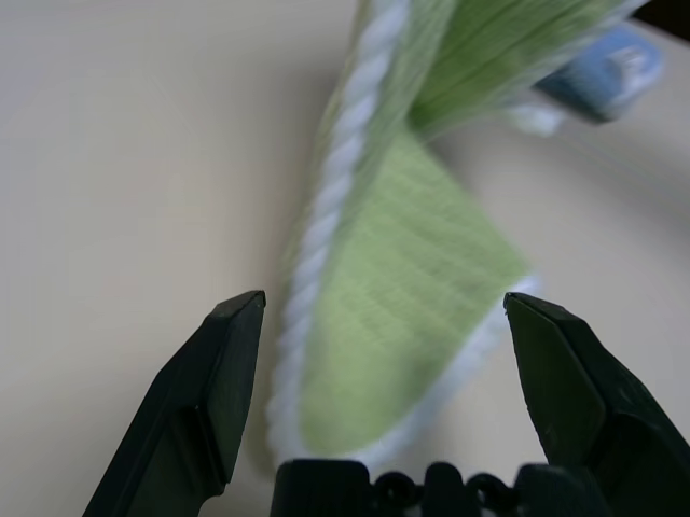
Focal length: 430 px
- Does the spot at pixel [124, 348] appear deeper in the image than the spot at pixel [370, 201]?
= No
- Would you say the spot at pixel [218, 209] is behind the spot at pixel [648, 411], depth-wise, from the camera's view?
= Yes
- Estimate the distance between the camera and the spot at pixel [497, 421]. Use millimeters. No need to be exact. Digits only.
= 153
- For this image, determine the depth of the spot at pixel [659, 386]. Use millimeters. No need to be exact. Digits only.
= 181
